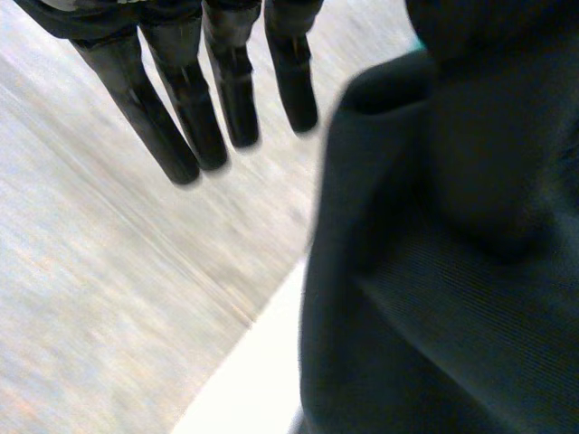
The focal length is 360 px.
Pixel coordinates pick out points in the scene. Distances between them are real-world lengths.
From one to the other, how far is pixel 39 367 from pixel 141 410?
0.151 m

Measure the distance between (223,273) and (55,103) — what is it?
36.6 centimetres

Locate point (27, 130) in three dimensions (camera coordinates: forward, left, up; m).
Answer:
(0.501, 0.374, 0.127)

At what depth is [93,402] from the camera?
19.42 inches

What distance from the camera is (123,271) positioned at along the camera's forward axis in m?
0.538

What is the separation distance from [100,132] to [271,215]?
1.036 feet

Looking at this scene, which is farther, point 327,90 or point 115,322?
point 327,90

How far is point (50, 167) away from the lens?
1.668 feet

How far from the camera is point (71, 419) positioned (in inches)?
18.85

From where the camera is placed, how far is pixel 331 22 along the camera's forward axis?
81.9cm

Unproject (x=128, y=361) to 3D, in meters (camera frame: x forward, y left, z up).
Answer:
(0.522, 0.240, -0.209)

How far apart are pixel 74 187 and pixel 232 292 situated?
294 mm

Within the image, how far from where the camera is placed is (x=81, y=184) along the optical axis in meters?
0.525

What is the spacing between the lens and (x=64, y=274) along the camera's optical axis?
0.500 metres

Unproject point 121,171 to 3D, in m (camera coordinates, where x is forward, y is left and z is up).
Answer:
(0.555, 0.265, 0.077)

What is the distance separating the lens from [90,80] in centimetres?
55.3

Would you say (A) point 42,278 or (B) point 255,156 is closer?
(A) point 42,278

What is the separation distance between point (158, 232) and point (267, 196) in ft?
0.685

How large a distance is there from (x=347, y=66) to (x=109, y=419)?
82.1 cm

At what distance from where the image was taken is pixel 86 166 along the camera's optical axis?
53.1 centimetres

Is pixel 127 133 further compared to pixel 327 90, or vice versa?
pixel 327 90
